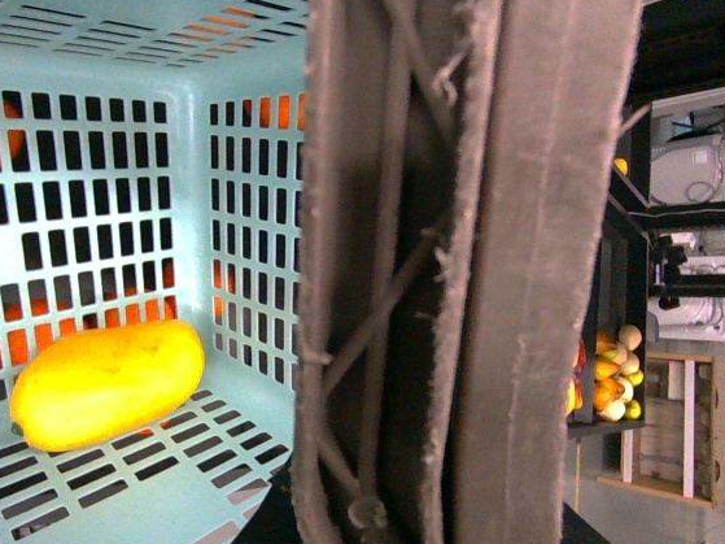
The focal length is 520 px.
What's the z-distance of the spot at <20, 100> from the camera? Round it. Estimated at 0.25 m.
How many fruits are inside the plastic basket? Just one
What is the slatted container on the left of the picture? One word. Basket
What's the distance from my viewpoint to the orange-yellow mango @ <105, 384>? Round it. It's roughly 0.25 m from the lens.
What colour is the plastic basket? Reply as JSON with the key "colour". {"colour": "light blue"}
